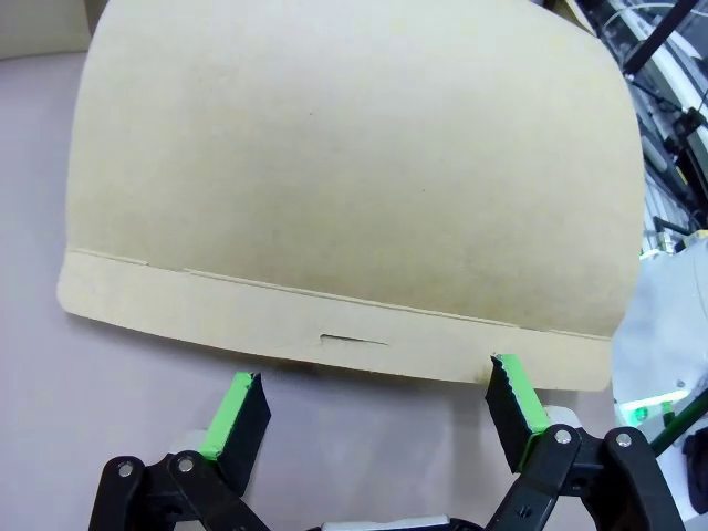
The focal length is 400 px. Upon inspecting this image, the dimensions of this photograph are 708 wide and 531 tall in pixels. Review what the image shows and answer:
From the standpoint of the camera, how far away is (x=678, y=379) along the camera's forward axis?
0.255 meters

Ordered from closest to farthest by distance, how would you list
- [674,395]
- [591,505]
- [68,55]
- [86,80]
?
[591,505] → [86,80] → [68,55] → [674,395]

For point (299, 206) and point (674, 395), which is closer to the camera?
point (299, 206)

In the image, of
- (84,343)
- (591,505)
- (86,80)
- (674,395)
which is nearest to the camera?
(591,505)

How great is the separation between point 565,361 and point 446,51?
0.140 m

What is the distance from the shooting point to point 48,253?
0.144 metres

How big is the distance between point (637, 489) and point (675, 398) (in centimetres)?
30.5

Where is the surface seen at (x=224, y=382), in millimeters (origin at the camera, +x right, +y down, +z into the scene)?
(-50, 43, 147)

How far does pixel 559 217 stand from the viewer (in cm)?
14.7

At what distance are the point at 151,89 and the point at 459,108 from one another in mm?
112

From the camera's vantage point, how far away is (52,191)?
154 millimetres

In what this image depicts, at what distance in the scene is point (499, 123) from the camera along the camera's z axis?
138mm

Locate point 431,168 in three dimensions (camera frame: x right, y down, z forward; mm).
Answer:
(28, -36, 138)

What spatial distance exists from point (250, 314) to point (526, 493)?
0.107m

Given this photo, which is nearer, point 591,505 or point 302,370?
point 591,505

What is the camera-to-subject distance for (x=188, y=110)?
124 millimetres

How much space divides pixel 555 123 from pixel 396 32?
73 mm

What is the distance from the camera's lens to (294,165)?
133 mm

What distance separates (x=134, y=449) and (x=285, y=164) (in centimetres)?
12.1

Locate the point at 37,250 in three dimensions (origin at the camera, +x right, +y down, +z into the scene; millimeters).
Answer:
(-145, -9, 143)

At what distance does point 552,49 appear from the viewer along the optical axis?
0.143 m

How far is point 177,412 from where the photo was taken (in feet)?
0.450

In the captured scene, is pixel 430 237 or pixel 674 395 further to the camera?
pixel 674 395
